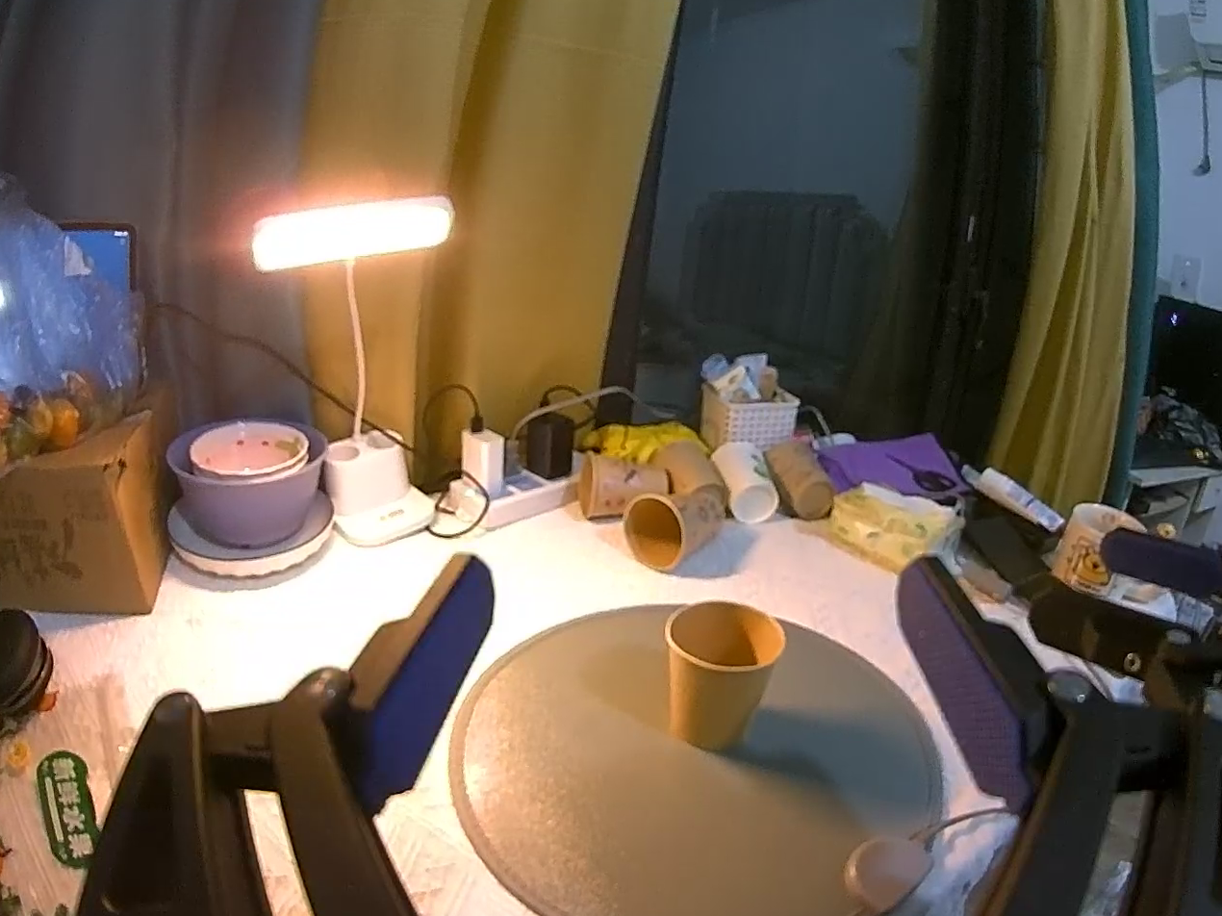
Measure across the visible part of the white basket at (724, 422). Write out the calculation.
Real span ≈ 12.0 cm
Edges: (701, 415), (795, 424)
Span in the image = √((795 - 701)² + (424 - 415)²) = 94 px
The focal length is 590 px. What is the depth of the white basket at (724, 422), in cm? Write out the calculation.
Distance = focal length · real span / span in the image = 590 · 12.0 / 94 = 75.3 cm
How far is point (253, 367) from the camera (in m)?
0.470
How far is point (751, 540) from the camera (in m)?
0.620
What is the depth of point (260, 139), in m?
0.384
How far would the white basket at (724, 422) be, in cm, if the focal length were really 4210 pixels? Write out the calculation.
Distance = focal length · real span / span in the image = 4210 · 12.0 / 94 = 537.4 cm
